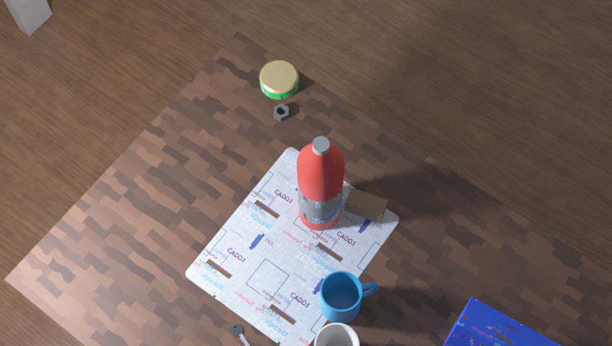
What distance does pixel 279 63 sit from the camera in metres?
1.833

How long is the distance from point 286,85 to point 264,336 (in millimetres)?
543

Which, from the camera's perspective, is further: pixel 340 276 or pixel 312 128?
pixel 312 128

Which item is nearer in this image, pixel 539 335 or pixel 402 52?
pixel 539 335

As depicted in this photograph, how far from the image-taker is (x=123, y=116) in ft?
8.927

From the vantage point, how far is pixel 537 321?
162.5cm

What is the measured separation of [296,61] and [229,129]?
1045 millimetres

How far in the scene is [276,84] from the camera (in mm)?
1810

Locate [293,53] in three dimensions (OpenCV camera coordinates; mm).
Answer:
(-43, -403, 2816)

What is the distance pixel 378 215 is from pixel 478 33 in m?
1.368

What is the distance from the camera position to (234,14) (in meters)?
2.885

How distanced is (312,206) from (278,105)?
1.017 feet

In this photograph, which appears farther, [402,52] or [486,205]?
[402,52]

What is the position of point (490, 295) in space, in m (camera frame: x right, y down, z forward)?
(0.364, 0.242, 1.648)

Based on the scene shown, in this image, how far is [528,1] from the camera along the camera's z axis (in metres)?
2.898

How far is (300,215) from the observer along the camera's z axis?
1691 millimetres

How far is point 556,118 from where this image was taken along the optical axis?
2.706m
